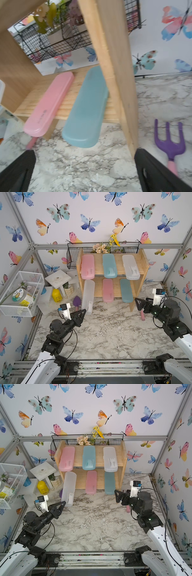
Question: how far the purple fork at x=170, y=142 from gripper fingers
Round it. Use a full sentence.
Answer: The straight-line distance between the gripper tips and the purple fork at x=170, y=142 is 35 cm.

